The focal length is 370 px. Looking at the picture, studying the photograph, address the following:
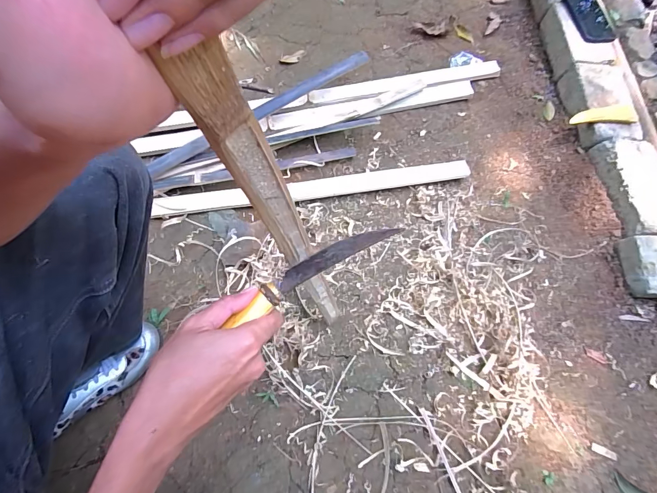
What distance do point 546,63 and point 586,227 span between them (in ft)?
1.565

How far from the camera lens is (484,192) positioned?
779mm

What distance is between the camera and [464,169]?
0.761m

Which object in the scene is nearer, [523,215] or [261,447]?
[261,447]

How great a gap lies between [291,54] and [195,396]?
85.6 cm

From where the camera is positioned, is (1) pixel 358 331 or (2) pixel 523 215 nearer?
(1) pixel 358 331

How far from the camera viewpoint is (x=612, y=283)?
70.7 centimetres

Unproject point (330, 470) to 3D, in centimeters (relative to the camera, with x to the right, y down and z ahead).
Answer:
(0.2, 33.2, 56.6)

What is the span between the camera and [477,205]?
29.98 inches

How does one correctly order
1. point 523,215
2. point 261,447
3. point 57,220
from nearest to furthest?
1. point 57,220
2. point 261,447
3. point 523,215

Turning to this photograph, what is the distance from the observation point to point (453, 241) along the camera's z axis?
71.6 cm

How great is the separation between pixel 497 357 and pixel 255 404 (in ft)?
1.319

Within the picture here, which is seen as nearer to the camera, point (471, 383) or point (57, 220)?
point (57, 220)

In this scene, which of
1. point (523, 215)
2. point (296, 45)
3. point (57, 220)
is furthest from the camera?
point (296, 45)

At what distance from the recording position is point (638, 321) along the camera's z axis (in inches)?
27.16

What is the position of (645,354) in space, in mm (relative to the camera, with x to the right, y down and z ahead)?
(546, 185, 674)

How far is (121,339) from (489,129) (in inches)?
33.54

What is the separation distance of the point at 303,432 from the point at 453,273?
36.6 centimetres

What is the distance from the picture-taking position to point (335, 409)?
1.913 feet

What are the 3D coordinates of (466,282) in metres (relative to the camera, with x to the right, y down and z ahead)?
(0.245, 0.062, 0.676)

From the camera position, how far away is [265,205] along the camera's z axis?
227mm

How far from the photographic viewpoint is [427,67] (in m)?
0.930

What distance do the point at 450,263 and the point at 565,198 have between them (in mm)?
321
